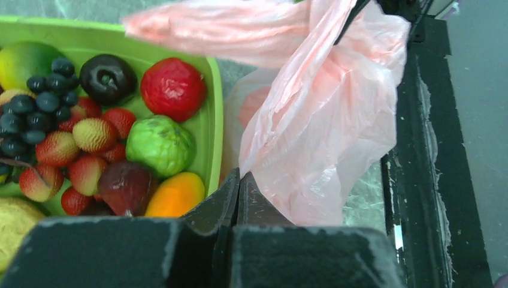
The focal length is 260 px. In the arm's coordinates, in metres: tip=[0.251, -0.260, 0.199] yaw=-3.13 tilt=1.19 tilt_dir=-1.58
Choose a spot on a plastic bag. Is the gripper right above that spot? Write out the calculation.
Plastic bag: at (309, 111)
Spot straight below the gripper: (243, 203)
Error right in the image ≈ 0.038 m
Error up in the image ≈ 0.038 m
Image right, in the arm's axes = (cos(yaw), sin(yaw)) = (cos(-3.13), sin(-3.13)) = (-1.000, -0.012)
Image up, in the arm's axes = (-sin(yaw), cos(yaw)) = (0.012, -1.000)
Move = error right × image right + error up × image up = 0.038 × (-1.000, -0.012) + 0.038 × (0.012, -1.000) = (-0.038, -0.038) m
Goal = tip + move = (0.251, -0.260) + (-0.038, -0.038) = (0.213, -0.298) m
Distance to move = √((-0.038)² + (-0.038)²) = 0.054 m
Lined up (within 0.02 m)? 0.054 ≥ 0.02, so no
